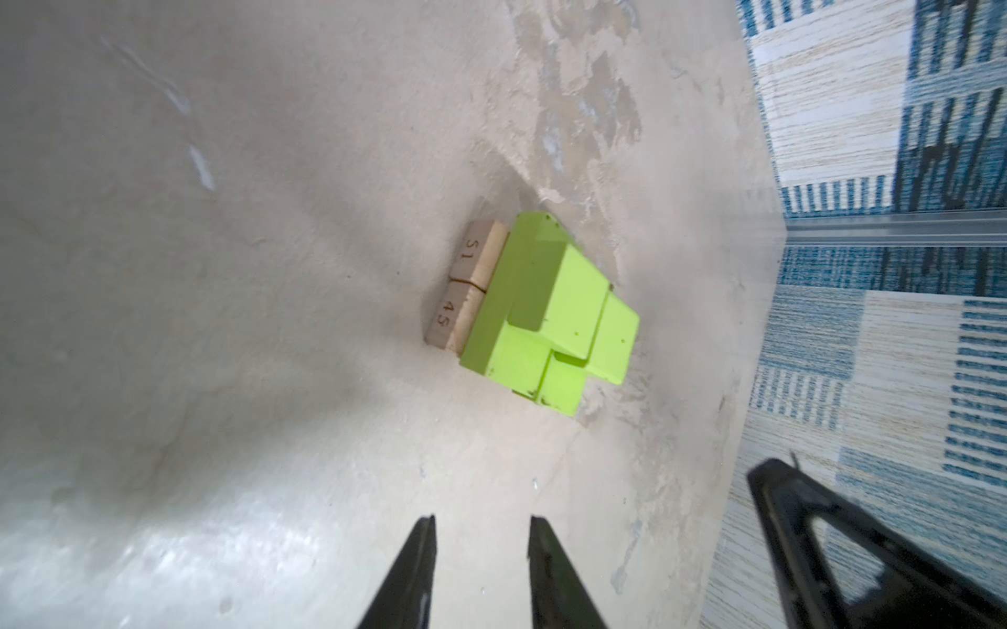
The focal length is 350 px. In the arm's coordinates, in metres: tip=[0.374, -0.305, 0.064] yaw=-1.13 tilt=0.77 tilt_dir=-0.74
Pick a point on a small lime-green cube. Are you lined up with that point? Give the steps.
Small lime-green cube: pixel (564, 289)
Where the gripper would land if lowered vertically: (390, 431)
Offset right in the image ~ 0.041 m
Offset up in the image ~ 0.050 m
Image right, in the arm's axes = (cos(yaw), sin(yaw)) = (cos(-1.13), sin(-1.13)) = (0.427, -0.904)
Image up, in the arm's axes = (-sin(yaw), cos(yaw)) = (0.904, 0.427)
Move = offset right * image right + offset up * image up = 0.041 * (0.427, -0.904) + 0.050 * (0.904, 0.427) = (0.063, -0.016) m
Target = tip + move = (0.374, -0.305) + (0.063, -0.016) = (0.437, -0.321) m
Distance to move = sqrt(0.063**2 + (-0.016)**2) = 0.065 m
Lined up (within 0.02 m)? 0.065 >= 0.02, so no
